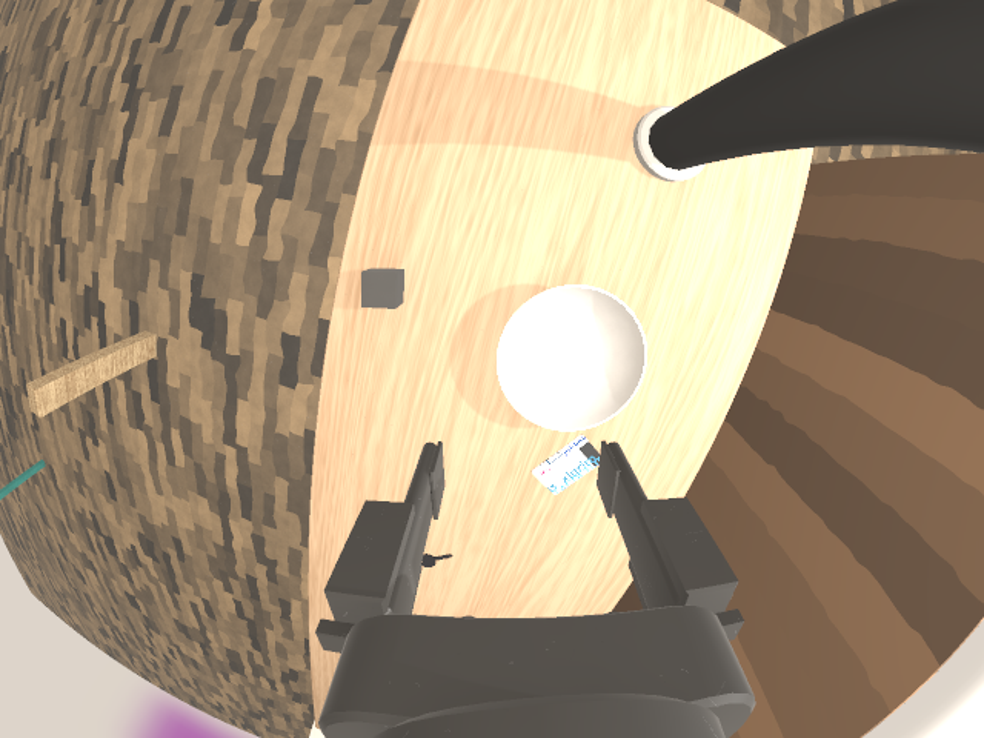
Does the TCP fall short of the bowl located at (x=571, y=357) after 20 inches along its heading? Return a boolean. false
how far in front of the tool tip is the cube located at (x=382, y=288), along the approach about 10.8 inches
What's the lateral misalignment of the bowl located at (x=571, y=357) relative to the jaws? 2.9 inches to the right
